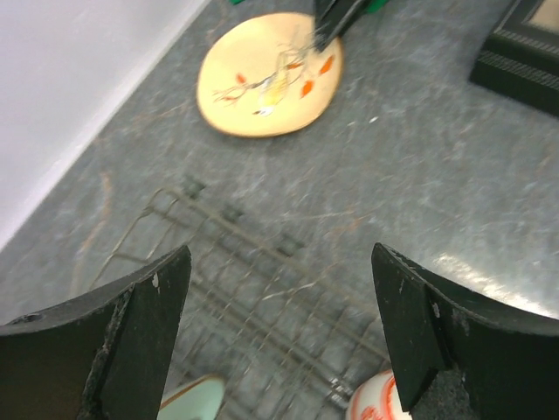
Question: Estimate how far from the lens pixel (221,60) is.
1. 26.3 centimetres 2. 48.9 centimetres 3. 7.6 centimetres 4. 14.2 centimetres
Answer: 2. 48.9 centimetres

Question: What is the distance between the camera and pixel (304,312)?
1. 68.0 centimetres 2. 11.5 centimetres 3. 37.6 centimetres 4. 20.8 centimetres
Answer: 3. 37.6 centimetres

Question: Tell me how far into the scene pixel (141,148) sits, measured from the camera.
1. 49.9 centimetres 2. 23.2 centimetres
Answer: 1. 49.9 centimetres

